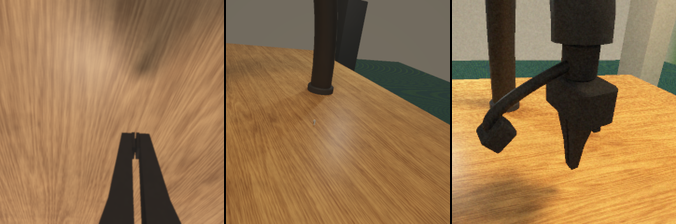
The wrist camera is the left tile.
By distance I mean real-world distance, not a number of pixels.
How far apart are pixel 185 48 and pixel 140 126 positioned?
0.089 meters

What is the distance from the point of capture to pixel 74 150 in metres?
0.232

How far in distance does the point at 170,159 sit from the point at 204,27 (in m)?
0.158

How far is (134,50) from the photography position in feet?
0.488

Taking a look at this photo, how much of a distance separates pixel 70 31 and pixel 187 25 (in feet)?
0.267

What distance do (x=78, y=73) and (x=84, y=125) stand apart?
61mm

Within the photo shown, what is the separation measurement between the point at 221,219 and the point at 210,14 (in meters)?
0.394

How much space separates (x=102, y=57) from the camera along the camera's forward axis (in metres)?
0.153

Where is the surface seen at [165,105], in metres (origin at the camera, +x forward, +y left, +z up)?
(0.184, -0.051, 0.006)

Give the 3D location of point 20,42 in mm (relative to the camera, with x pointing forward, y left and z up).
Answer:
(147, 66, 50)

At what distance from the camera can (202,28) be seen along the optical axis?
0.136 meters

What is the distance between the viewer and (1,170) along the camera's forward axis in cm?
26.0

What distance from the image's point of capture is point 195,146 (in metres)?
0.224

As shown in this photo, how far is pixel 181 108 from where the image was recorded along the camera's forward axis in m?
0.186

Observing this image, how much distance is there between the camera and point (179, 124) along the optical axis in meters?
0.201

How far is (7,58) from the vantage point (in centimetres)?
15.5

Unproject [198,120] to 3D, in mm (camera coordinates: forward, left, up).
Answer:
(197, -88, -9)
